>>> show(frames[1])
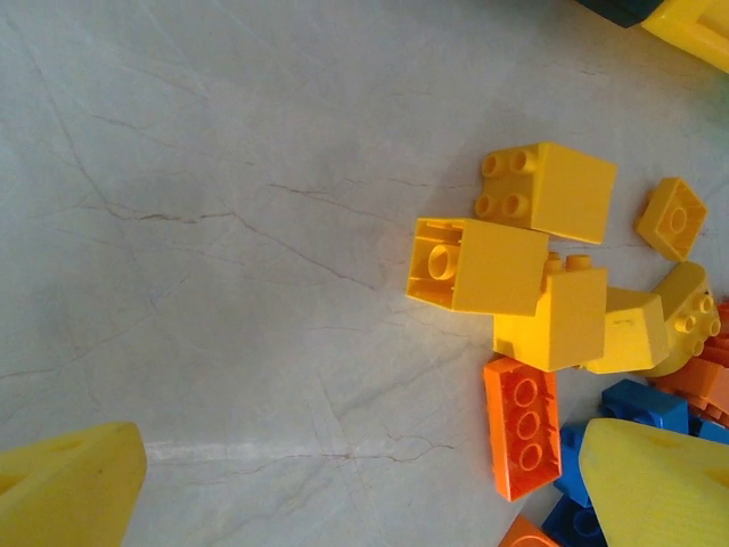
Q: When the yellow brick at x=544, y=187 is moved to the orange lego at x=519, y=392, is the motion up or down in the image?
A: Down.
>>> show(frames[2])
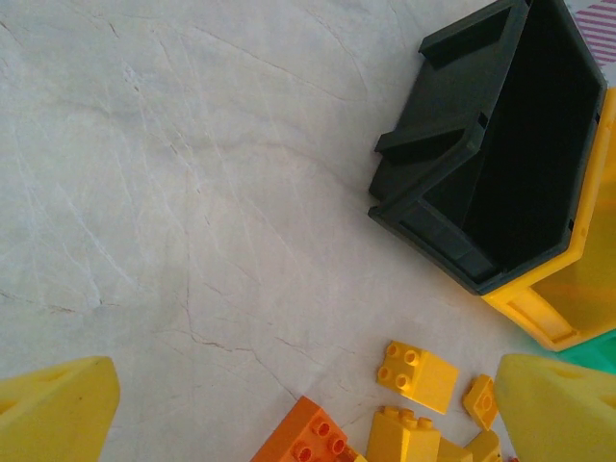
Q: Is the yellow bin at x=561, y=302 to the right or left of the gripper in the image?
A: Right.
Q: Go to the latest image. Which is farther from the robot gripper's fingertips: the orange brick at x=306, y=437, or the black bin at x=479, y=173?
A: The black bin.
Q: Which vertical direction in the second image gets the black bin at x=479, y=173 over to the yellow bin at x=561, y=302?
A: Down.
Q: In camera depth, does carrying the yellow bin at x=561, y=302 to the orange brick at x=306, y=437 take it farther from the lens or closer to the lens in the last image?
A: Closer.
